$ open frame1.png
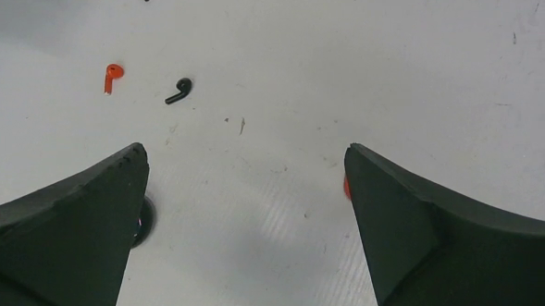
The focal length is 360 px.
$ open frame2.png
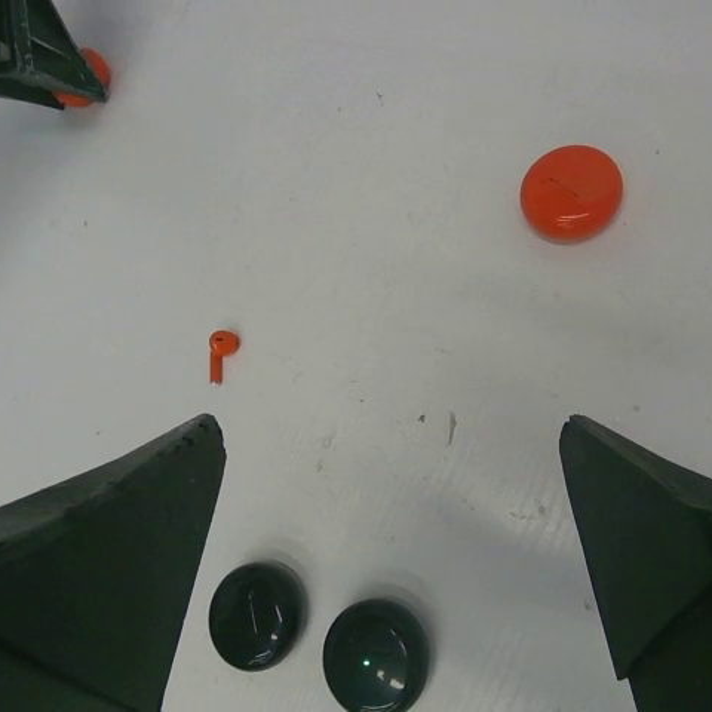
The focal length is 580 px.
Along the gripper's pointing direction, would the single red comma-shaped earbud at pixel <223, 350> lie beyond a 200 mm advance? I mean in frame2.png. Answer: No
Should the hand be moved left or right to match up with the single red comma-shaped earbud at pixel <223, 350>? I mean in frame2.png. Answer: left
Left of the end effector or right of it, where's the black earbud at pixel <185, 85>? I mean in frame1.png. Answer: left
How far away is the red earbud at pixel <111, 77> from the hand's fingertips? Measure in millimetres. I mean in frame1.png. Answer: 266
